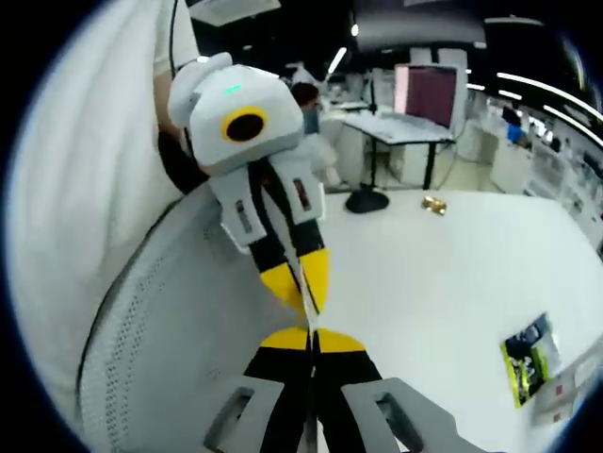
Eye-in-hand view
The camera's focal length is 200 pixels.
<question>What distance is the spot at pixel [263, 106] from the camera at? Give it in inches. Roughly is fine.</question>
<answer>3</answer>
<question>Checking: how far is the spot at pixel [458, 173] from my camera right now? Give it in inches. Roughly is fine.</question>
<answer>84</answer>
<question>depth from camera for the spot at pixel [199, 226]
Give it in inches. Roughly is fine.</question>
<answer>7</answer>
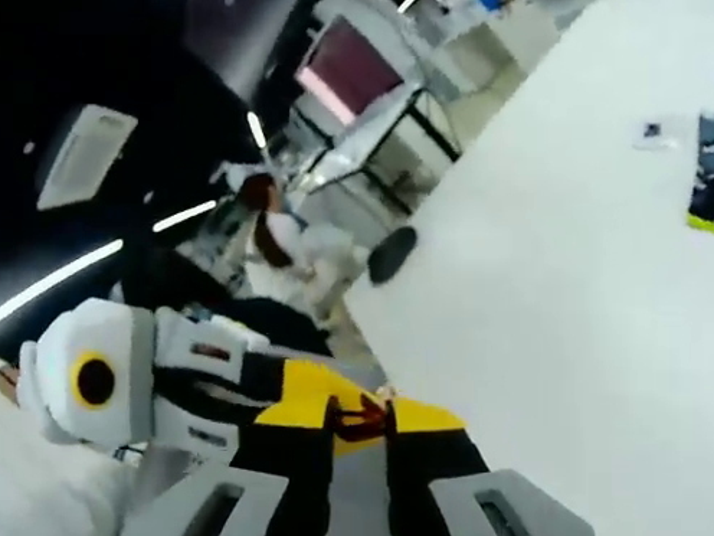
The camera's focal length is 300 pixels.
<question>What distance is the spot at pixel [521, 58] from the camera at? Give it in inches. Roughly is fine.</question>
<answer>76</answer>
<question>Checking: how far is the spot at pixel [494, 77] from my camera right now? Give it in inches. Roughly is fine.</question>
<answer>106</answer>
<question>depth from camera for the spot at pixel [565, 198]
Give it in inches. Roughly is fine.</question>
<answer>10</answer>
